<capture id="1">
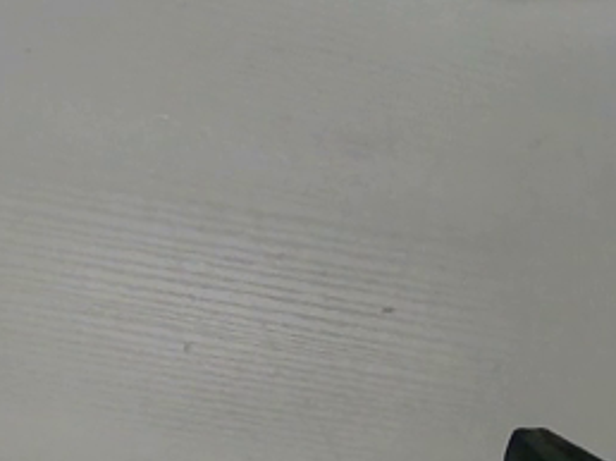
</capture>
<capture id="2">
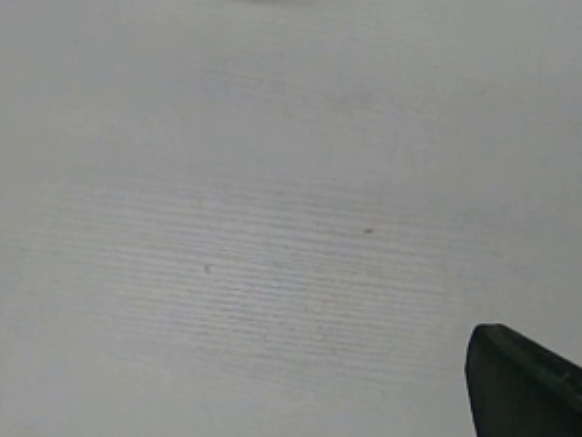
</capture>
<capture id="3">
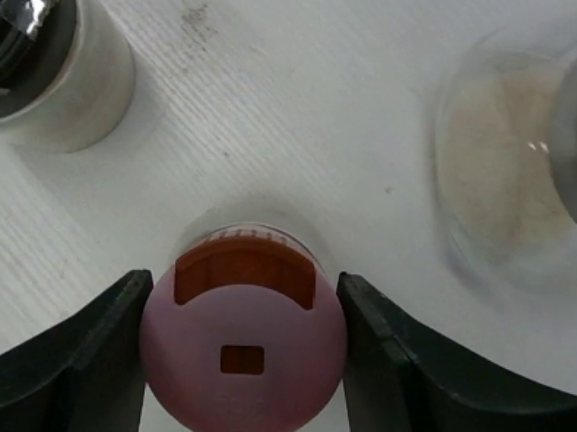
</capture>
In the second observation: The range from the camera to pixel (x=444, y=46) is 38.8 cm.
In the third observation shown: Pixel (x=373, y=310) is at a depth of 11.6 cm.
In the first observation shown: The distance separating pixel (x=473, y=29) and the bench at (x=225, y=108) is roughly 10.0 cm.
